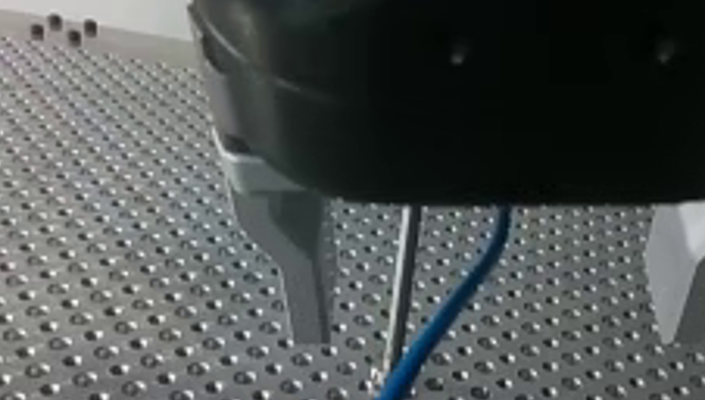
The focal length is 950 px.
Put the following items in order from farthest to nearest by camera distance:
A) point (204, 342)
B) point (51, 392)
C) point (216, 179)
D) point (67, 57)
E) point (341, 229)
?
point (67, 57), point (216, 179), point (341, 229), point (204, 342), point (51, 392)

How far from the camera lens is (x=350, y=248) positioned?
0.507 metres

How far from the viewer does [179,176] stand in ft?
1.866

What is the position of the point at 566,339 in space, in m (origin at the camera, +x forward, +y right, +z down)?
(0.452, 0.104, 0.067)

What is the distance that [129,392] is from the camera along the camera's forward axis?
15.38 inches

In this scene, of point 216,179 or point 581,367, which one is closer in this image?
point 581,367

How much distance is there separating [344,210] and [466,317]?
0.121 metres

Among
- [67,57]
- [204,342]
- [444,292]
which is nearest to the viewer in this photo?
[204,342]

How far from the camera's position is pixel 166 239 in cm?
50.0

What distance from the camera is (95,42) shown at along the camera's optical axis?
0.762 metres

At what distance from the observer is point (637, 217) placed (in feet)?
1.891

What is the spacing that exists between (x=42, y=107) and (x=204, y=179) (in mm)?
142

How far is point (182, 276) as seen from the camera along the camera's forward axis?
18.55 inches

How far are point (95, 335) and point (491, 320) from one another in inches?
7.24

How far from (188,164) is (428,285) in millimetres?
187

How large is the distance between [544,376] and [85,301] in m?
0.212

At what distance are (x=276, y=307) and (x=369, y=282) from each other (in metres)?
0.051

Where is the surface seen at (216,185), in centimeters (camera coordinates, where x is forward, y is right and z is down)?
(56.6, -7.9, -0.8)

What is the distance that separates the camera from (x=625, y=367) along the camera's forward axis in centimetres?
42.9

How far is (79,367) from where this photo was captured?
0.398 m

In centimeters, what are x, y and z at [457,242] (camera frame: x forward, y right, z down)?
(52.6, 5.8, 2.3)

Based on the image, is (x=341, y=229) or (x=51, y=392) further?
(x=341, y=229)
